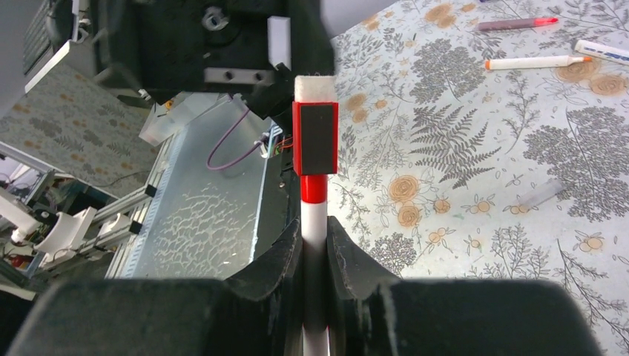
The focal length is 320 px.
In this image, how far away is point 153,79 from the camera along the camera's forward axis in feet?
0.634

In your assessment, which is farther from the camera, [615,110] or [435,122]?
[435,122]

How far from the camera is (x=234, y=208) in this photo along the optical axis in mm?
585

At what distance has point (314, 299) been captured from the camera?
4.34 inches

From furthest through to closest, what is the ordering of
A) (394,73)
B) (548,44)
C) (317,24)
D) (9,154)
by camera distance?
(9,154) > (394,73) > (548,44) > (317,24)

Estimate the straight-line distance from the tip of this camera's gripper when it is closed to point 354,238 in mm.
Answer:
270

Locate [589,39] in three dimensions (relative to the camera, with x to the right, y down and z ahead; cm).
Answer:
(32.2, -16.8, 37.6)

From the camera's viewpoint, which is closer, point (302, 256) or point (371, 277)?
point (371, 277)

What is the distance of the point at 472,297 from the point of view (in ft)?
0.107

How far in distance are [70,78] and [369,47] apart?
2.313m

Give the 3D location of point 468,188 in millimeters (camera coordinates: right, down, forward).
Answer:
(170, 7, 361)

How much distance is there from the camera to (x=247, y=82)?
0.217 meters

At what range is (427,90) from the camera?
47.9 cm

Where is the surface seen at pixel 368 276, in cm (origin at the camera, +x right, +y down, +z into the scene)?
(1.3, 2.3, 7.9)

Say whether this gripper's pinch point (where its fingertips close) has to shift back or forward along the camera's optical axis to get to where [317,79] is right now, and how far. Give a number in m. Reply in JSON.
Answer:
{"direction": "back", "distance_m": 0.052}

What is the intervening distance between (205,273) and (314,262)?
476 mm

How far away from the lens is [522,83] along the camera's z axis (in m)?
0.394

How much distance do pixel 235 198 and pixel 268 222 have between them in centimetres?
12.3

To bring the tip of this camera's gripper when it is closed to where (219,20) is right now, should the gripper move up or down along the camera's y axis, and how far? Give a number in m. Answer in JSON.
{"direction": "up", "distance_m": 0.123}

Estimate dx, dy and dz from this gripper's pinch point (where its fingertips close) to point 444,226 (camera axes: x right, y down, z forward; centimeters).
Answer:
(14.1, 3.1, 20.3)

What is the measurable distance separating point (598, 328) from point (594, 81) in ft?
0.851

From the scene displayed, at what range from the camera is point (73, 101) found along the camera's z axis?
6.774 ft

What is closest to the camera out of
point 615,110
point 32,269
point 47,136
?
point 615,110

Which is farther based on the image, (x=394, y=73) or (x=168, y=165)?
(x=168, y=165)

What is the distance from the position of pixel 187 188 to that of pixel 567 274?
69.2cm

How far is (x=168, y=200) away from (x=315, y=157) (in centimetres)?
74.2

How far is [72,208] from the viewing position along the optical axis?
2.563 metres
